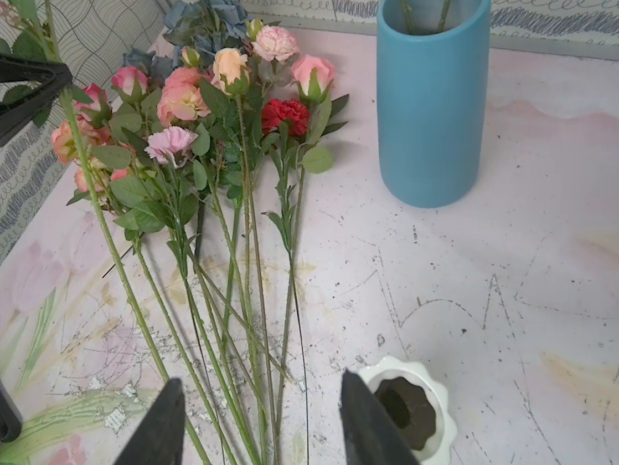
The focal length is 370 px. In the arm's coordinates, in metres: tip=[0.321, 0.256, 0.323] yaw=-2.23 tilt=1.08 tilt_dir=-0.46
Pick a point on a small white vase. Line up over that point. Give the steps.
Small white vase: pixel (434, 455)
Spot straight below the gripper: (374, 433)
Gap right in the picture ~ 0.042 m
Gap up in the picture ~ -0.013 m
Picture right, in the arm's axes = (cos(yaw), sin(yaw)) = (cos(-2.23), sin(-2.23)) = (-0.612, -0.790)
Picture up, in the arm's axes = (-sin(yaw), cos(yaw)) = (0.790, -0.612)
Move = gap right * picture right + gap up * picture up = 0.042 * (-0.612, -0.790) + (-0.013) * (0.790, -0.612) = (-0.036, -0.025) m
Target = tip + move = (0.321, 0.256) + (-0.036, -0.025) = (0.285, 0.231) m
Length of the move = sqrt((-0.036)**2 + (-0.025)**2) = 0.044 m
Lined up before the move (within 0.02 m)? 0.044 >= 0.02, so no
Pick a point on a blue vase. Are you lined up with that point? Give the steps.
Blue vase: pixel (430, 67)
Spot straight below the gripper: (374, 433)
Gap right in the picture ~ 0.086 m
Gap up in the picture ~ 0.191 m
Picture right, in the arm's axes = (cos(yaw), sin(yaw)) = (cos(-2.23), sin(-2.23)) = (-0.612, -0.790)
Picture up, in the arm's axes = (-sin(yaw), cos(yaw)) = (0.790, -0.612)
Move = gap right * picture right + gap up * picture up = 0.086 * (-0.612, -0.790) + 0.191 * (0.790, -0.612) = (0.098, -0.185) m
Target = tip + move = (0.321, 0.256) + (0.098, -0.185) = (0.419, 0.071) m
Length of the move = sqrt(0.098**2 + (-0.185)**2) = 0.209 m
Lined up (within 0.02 m)? 0.209 >= 0.02, so no
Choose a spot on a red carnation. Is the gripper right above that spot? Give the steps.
Red carnation: pixel (279, 111)
Spot straight below the gripper: (374, 433)
Gap right in the picture ~ -0.057 m
Gap up in the picture ~ 0.312 m
Picture right, in the arm's axes = (cos(yaw), sin(yaw)) = (cos(-2.23), sin(-2.23)) = (-0.612, -0.790)
Picture up, in the arm's axes = (-sin(yaw), cos(yaw)) = (0.790, -0.612)
Move = gap right * picture right + gap up * picture up = -0.057 * (-0.612, -0.790) + 0.312 * (0.790, -0.612) = (0.281, -0.146) m
Target = tip + move = (0.321, 0.256) + (0.281, -0.146) = (0.602, 0.110) m
Length of the move = sqrt(0.281**2 + (-0.146)**2) = 0.317 m
Lined up (within 0.02 m)? 0.317 >= 0.02, so no
